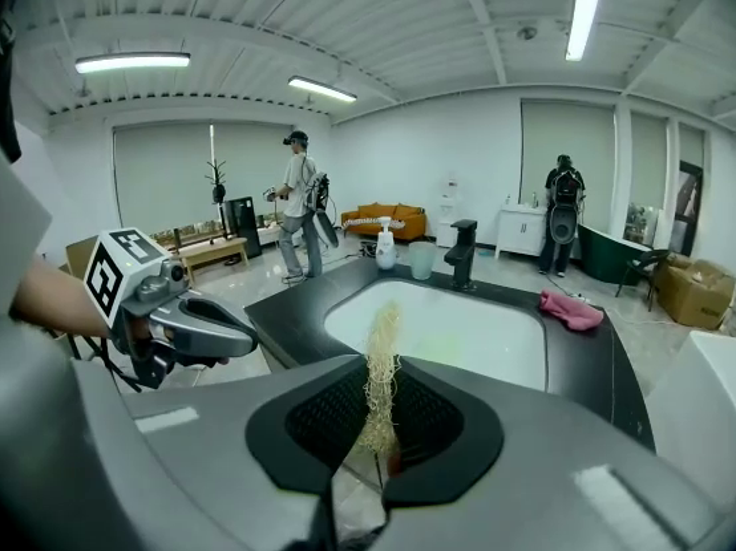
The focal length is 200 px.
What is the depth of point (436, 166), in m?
3.444
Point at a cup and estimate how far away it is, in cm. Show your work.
Location: (423, 260)
Edge pixels: (421, 242), (421, 280)
Size in pixels = 280 - 242 = 38 px
Physical size ~ 11.4 cm
Depth = focal length * physical size / size in pixels = 200 * 11.4 / 38 = 60.0 cm
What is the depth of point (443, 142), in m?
3.247
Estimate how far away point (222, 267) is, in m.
2.831
